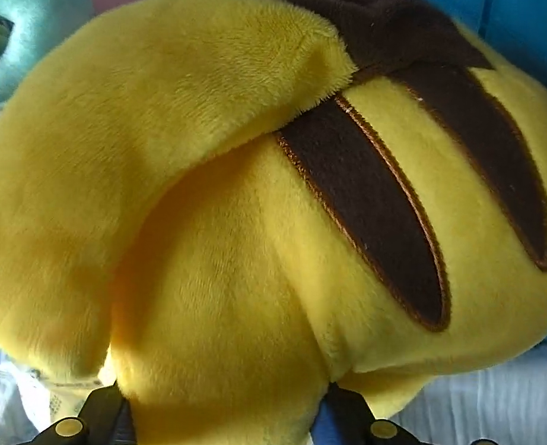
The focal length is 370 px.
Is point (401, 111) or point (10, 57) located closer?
point (401, 111)

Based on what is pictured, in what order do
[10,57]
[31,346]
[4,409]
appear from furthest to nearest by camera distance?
[10,57] > [4,409] > [31,346]

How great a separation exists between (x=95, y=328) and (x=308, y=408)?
6.0 centimetres

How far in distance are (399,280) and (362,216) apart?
0.057 ft

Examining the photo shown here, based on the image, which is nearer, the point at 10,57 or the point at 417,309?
the point at 417,309

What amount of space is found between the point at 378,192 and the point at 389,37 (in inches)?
1.62

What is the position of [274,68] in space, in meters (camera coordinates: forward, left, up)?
(0.075, -0.001, 0.034)

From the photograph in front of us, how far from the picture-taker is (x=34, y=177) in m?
0.068

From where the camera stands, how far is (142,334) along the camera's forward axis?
86mm

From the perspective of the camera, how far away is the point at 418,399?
18.5cm

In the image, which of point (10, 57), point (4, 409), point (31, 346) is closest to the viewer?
point (31, 346)

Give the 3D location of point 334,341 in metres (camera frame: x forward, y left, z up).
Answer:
(0.086, -0.015, -0.029)

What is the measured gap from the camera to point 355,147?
0.083 metres

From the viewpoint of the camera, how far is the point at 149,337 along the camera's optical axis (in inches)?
3.37

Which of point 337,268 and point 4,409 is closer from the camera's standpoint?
point 337,268

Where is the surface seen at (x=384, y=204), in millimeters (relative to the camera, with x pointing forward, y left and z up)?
(82, -26, 5)

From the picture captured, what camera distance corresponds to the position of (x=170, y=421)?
0.282 ft

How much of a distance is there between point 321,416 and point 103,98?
9.7 cm

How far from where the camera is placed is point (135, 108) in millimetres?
72

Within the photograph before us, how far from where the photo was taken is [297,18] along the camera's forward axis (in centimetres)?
7.5

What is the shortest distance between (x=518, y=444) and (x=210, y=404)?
0.212 m

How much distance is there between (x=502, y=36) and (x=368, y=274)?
12.3 cm

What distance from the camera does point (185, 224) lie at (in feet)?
0.284
